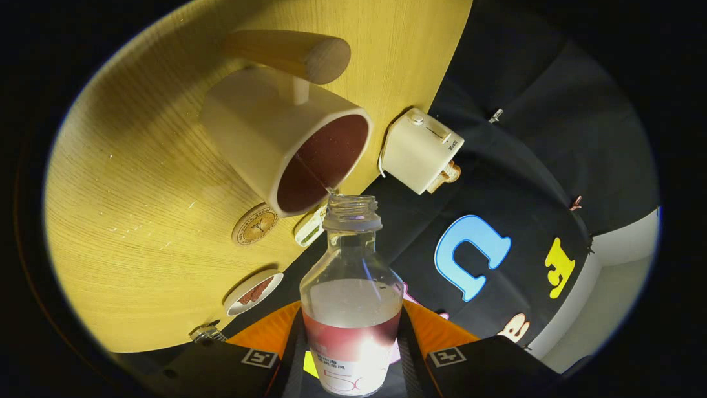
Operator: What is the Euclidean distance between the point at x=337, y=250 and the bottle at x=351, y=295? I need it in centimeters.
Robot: 2.7 centimeters
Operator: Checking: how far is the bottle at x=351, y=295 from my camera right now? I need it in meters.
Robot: 0.092 meters
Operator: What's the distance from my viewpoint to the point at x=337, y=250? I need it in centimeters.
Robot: 10.5 centimeters
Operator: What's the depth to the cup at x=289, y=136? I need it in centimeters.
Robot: 7.0 centimeters
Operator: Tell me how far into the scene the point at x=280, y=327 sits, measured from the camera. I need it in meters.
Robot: 0.091 meters
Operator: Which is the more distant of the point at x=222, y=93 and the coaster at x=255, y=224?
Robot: the coaster at x=255, y=224
